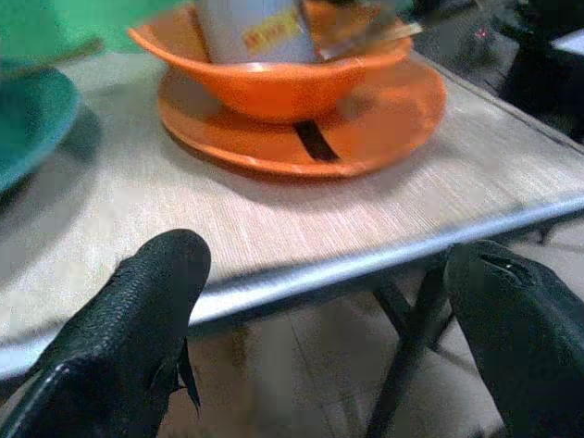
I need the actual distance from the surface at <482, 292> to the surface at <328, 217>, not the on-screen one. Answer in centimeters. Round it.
Looks like 11 cm.
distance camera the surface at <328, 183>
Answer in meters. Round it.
It's 0.21 m away.
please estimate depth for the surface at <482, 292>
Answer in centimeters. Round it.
Estimated at 8 cm.
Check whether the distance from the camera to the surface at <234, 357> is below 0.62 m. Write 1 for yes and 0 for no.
0
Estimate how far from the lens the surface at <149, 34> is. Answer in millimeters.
Depth: 225 mm.
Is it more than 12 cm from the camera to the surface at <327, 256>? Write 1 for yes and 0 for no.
1
